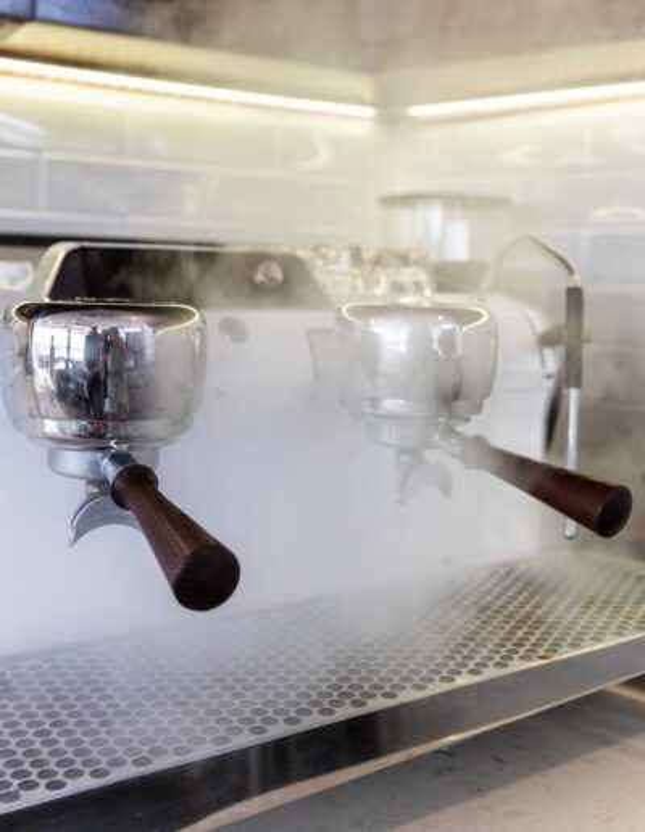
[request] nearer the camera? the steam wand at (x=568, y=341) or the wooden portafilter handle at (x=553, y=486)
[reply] The wooden portafilter handle
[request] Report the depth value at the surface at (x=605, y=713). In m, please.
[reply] 1.206 meters
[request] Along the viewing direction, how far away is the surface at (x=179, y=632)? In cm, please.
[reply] 111.7 centimeters
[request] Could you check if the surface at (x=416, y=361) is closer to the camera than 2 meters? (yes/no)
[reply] Yes
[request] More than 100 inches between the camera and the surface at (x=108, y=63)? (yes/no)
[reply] No
